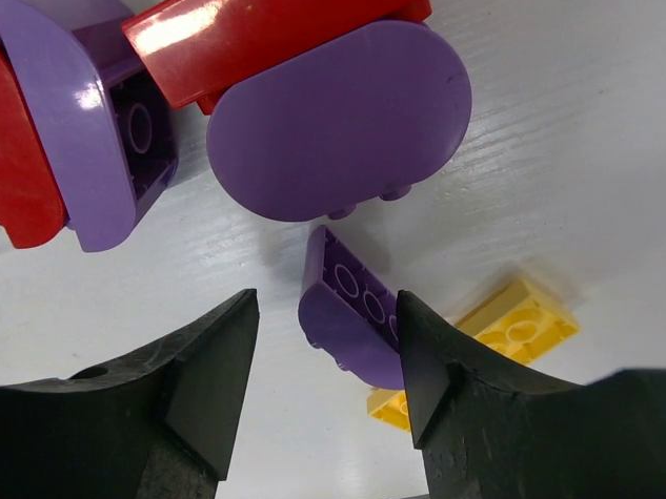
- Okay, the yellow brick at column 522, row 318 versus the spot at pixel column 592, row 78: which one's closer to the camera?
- The spot at pixel column 592, row 78, it seems.
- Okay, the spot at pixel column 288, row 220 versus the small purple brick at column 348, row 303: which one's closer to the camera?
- The spot at pixel column 288, row 220, it seems.
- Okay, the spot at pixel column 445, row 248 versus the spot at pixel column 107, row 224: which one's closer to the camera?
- The spot at pixel column 107, row 224, it seems.
